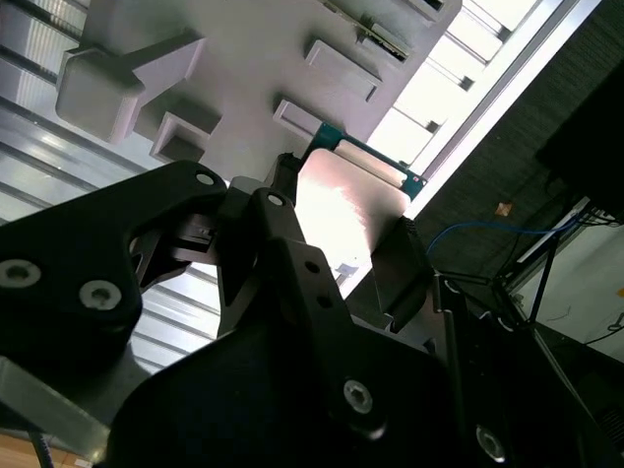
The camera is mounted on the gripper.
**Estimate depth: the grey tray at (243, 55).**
27.5 cm

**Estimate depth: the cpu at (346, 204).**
14.7 cm

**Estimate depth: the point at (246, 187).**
12.3 cm

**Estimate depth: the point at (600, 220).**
103.6 cm

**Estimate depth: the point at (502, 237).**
123.2 cm

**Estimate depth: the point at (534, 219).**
119.2 cm

